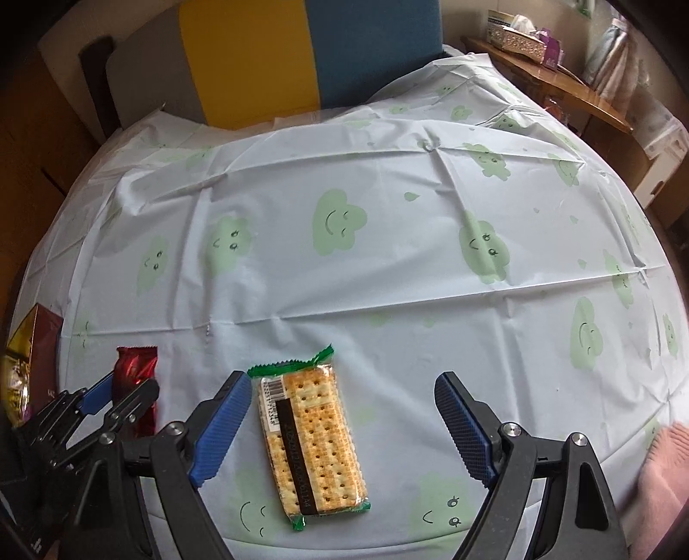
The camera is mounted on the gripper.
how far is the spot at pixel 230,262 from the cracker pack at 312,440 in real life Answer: The distance separating the cracker pack at 312,440 and the spot at pixel 230,262 is roughly 151 mm.
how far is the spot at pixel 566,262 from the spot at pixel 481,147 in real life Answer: The distance separating the spot at pixel 481,147 and the spot at pixel 566,262 is roughly 159 mm.
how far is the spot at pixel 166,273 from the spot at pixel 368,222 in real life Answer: The distance separating the spot at pixel 368,222 and the spot at pixel 166,273 is roughly 191 mm.
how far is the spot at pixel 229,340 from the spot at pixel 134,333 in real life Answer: The distance separating the spot at pixel 134,333 and the spot at pixel 229,340 is roughly 110 mm.
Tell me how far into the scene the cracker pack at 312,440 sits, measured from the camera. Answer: The range from the camera to the cracker pack at 312,440 is 133 mm.
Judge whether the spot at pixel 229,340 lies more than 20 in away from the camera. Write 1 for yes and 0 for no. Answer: 0
